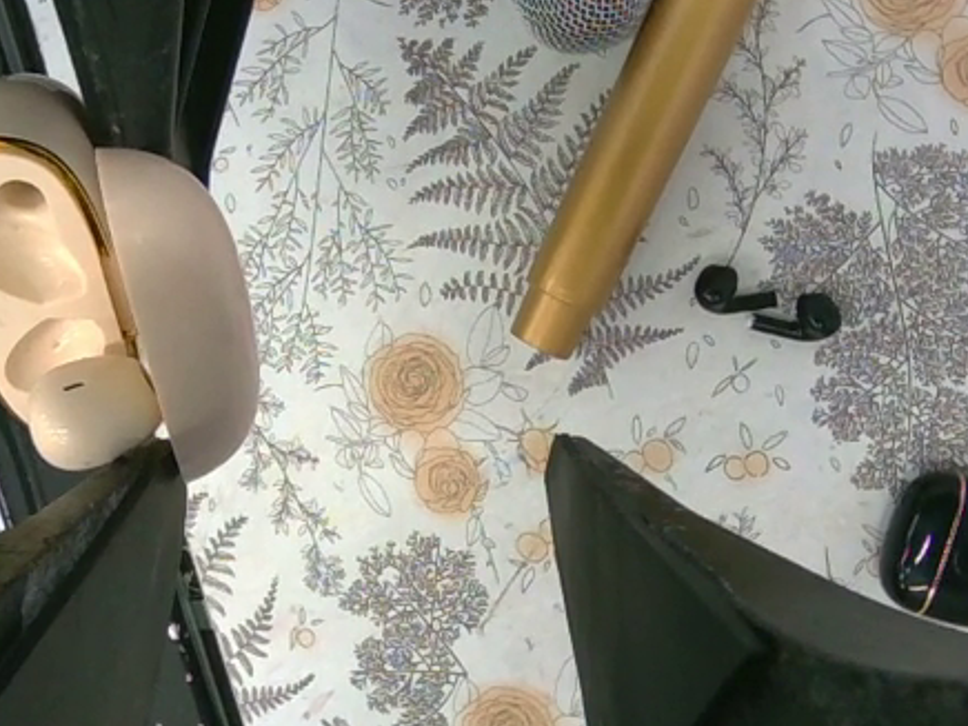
Best lateral move for the gripper to line up with the cream earbud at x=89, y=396: left.
On the horizontal axis of the image, the gripper is positioned relative to the charging case at x=83, y=254 on the right.
For the charging case at x=83, y=254 versus the cream earbud in the camera frame, the vertical direction is up.
